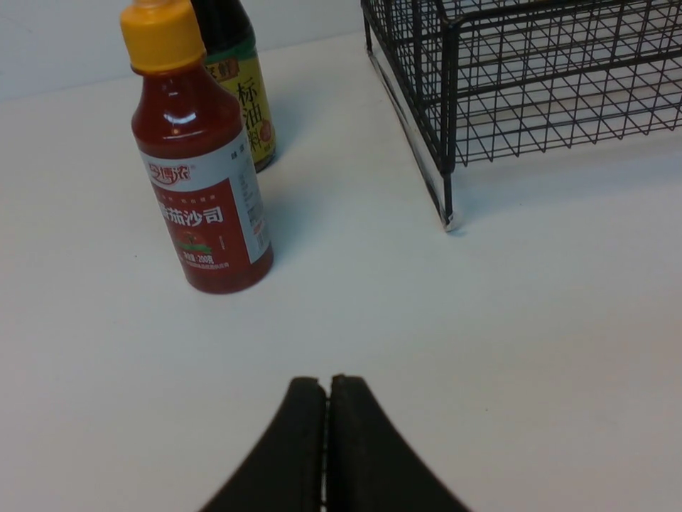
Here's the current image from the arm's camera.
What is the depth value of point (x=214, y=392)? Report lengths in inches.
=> 12.5 inches
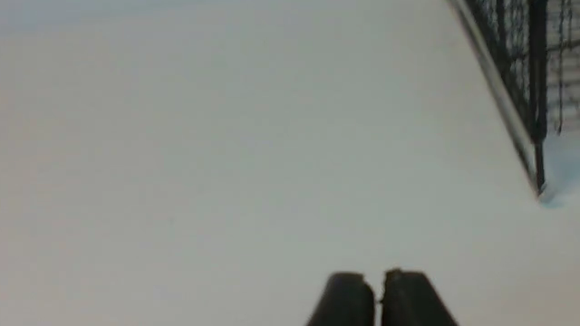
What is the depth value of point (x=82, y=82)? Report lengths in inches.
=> 22.8 inches
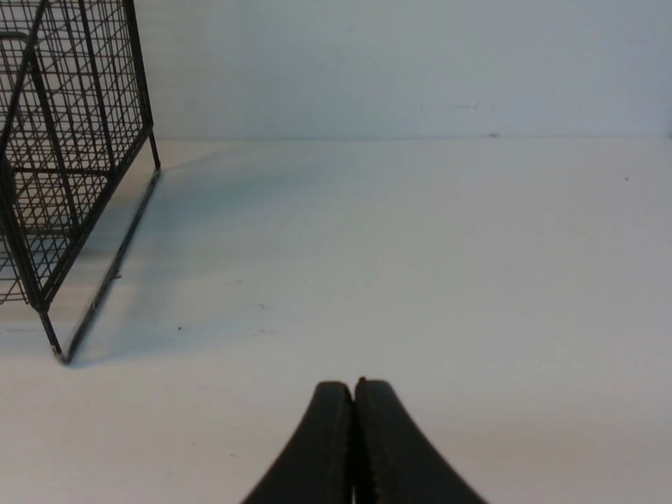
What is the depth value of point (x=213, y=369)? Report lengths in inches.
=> 13.0 inches
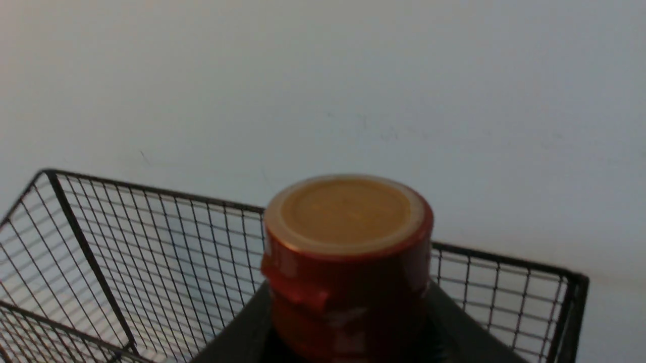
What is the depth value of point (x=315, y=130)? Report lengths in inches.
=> 11.0 inches
